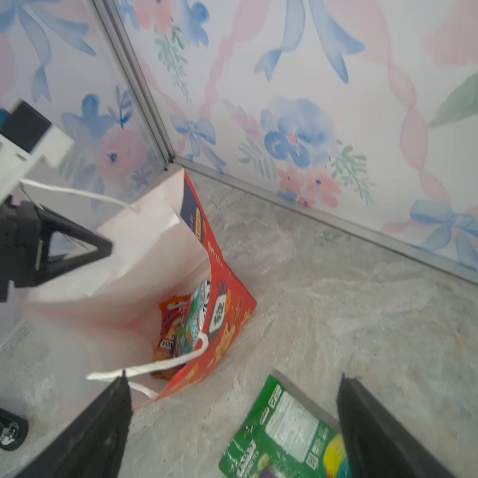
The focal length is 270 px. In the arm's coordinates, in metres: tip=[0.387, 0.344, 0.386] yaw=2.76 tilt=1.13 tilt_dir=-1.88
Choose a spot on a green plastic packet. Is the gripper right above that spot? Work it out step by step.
Green plastic packet: pixel (283, 443)
Going straight down, the gripper lands at: (270, 441)
Error right in the image ≈ 0.016 m
Error up in the image ≈ -0.003 m
Image right, in the arm's axes = (cos(yaw), sin(yaw)) = (cos(2.76), sin(2.76)) = (-0.928, 0.372)
Image up, in the arm's axes = (-sin(yaw), cos(yaw)) = (-0.372, -0.928)
Move = error right × image right + error up × image up = 0.016 × (-0.928, 0.372) + (-0.003) × (-0.372, -0.928) = (-0.014, 0.009) m
Target = tip + move = (0.387, 0.344) + (-0.014, 0.009) = (0.373, 0.353) m
Length of the move = √((-0.014)² + 0.009²) = 0.017 m
Lined up (within 0.02 m)? 0.017 < 0.02, so yes
